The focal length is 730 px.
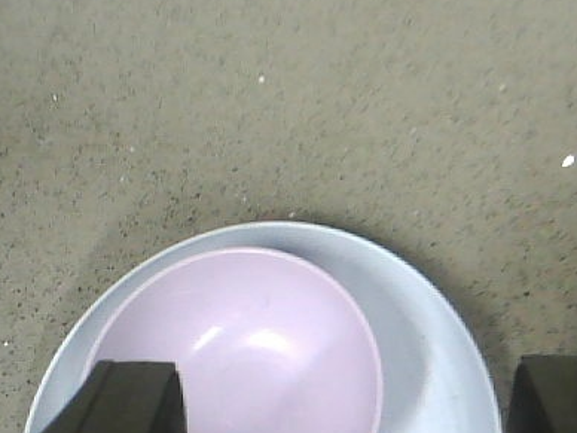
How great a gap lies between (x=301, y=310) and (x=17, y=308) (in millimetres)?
164

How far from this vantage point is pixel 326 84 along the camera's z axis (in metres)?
0.47

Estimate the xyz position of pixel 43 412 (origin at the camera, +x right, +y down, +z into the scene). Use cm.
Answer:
(-11.7, 9.4, 36.5)

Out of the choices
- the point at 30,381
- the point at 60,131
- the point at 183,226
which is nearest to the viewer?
the point at 30,381

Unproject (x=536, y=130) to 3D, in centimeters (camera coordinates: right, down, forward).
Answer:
(15.0, -5.2, 43.7)

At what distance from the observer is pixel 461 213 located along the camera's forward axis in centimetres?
41.7

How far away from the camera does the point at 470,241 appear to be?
40.9cm

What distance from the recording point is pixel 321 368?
0.37 m

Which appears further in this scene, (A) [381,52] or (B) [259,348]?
(A) [381,52]

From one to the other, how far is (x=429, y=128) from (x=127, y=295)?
0.20 metres

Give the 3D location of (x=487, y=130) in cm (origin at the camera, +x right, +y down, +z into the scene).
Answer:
(12.1, -5.3, 44.1)

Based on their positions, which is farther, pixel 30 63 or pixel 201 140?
pixel 30 63

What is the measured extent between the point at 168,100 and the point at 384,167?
0.15m

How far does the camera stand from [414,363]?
1.207 ft

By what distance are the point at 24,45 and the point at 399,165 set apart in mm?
268

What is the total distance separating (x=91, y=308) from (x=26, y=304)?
0.06 meters

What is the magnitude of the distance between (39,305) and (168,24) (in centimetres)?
20.8

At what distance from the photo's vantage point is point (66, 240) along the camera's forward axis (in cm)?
43.7

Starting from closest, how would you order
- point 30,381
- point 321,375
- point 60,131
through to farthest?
point 321,375 < point 30,381 < point 60,131

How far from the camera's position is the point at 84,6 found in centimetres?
52.4

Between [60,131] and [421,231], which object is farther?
[60,131]

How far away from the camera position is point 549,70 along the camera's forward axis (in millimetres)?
457

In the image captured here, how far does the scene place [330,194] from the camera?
1.418 ft
